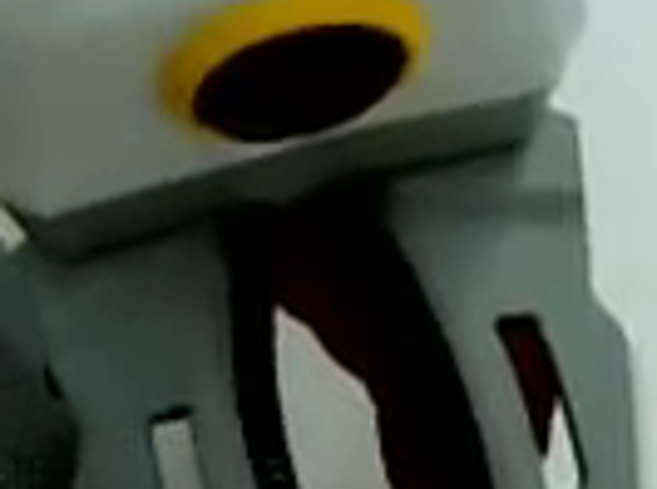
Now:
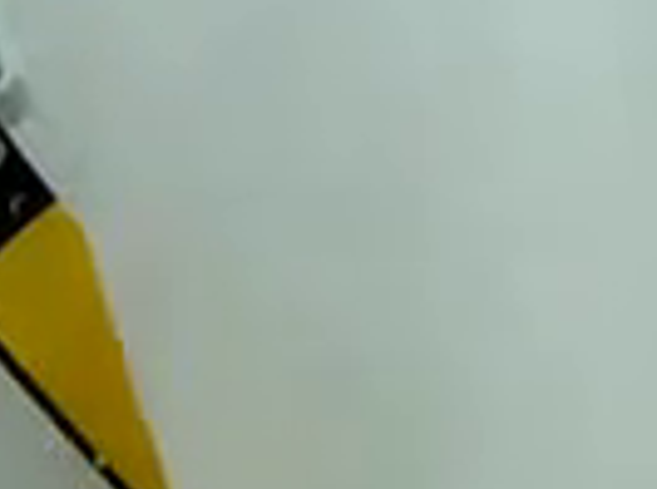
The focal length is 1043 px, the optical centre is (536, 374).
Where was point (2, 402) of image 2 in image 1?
out of view
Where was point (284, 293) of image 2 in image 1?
out of view
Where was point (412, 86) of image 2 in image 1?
out of view
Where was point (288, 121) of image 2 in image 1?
out of view
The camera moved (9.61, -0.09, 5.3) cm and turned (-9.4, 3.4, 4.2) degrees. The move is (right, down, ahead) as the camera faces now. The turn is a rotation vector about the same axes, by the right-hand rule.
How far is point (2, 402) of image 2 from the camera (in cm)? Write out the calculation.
In image 1: out of view, so can't triangulate
Estimated depth: about 19.4 cm
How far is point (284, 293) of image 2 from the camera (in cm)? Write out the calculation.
In image 1: out of view, so can't triangulate
Estimated depth: about 21.2 cm
